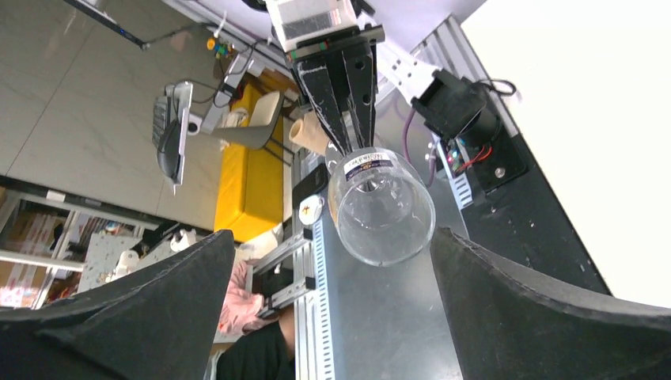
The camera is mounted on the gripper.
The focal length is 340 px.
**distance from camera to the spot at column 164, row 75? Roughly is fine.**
Estimated at 303 cm.

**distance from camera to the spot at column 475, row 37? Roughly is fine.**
Estimated at 64 cm.

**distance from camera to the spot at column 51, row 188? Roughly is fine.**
Estimated at 212 cm.

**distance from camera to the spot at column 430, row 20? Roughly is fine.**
Estimated at 73 cm.

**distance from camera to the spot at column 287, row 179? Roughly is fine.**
Estimated at 285 cm.

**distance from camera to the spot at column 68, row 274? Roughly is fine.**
Estimated at 250 cm.

